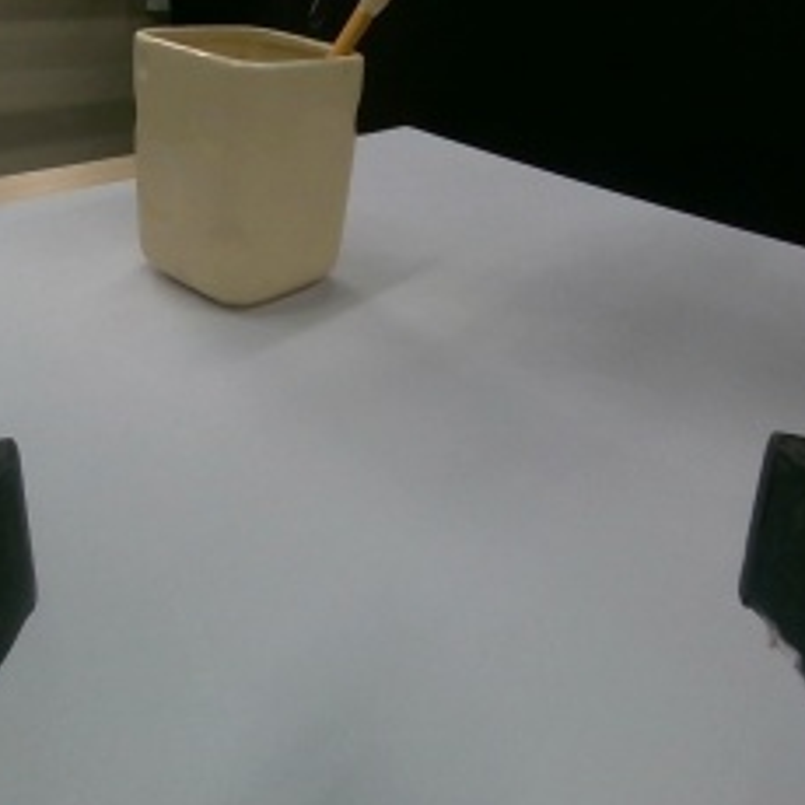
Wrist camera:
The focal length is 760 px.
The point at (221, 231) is 4.0 centimeters above the table.
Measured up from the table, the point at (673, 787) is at 0.0 centimeters.
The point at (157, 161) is 6.1 centimeters above the table.
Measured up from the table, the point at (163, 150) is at 6.8 centimeters.
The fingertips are 9.7 centimeters off the table.
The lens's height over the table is 16.6 centimeters.
